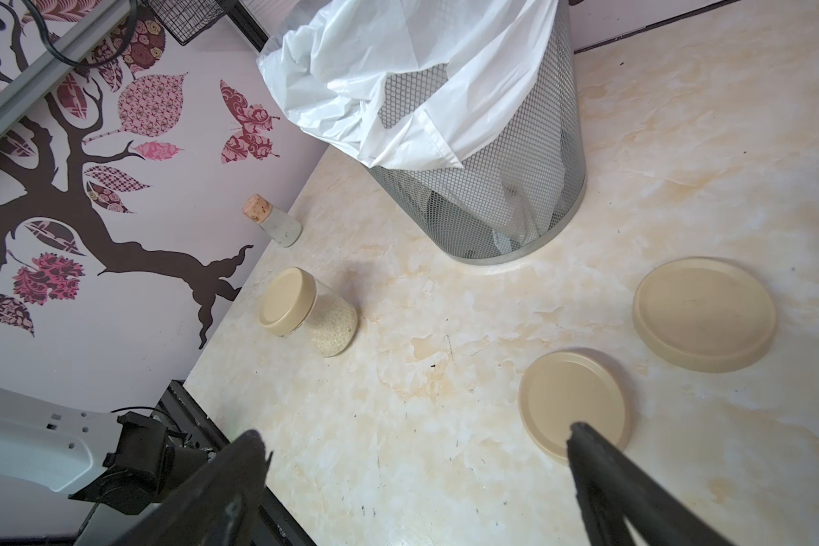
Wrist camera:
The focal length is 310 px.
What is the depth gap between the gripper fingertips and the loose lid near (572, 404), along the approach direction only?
4.9 in ahead.
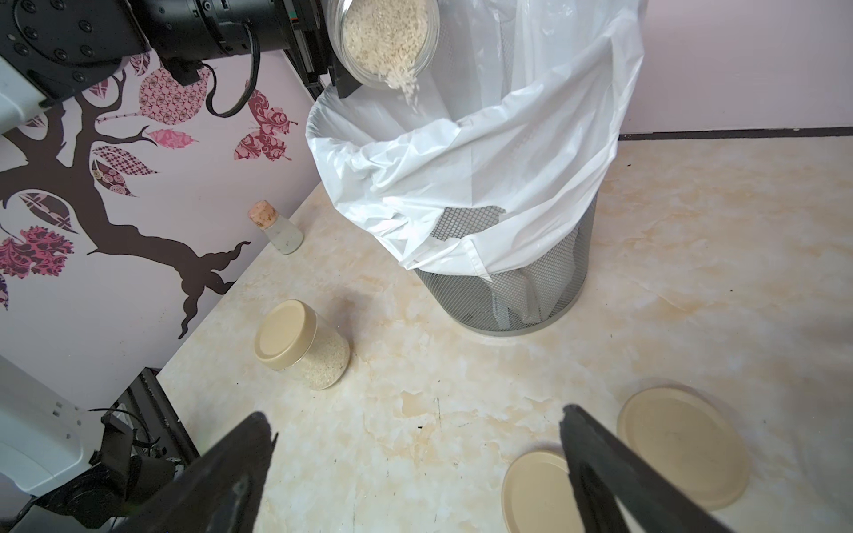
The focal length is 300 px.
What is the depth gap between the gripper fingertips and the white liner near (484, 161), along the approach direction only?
4.6 in ahead.
